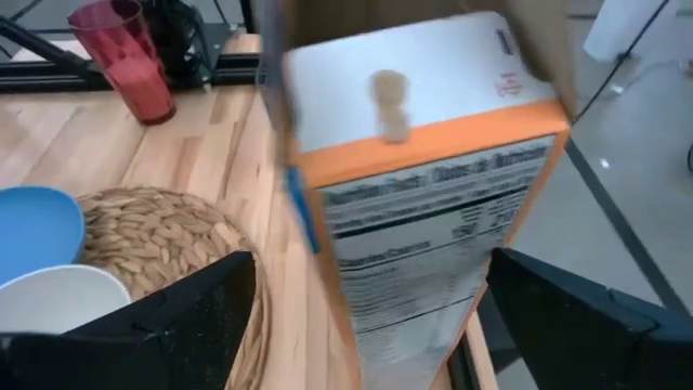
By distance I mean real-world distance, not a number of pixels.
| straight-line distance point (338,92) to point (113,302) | 0.320 m |
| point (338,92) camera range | 0.073 m |
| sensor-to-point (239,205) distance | 0.456 m |
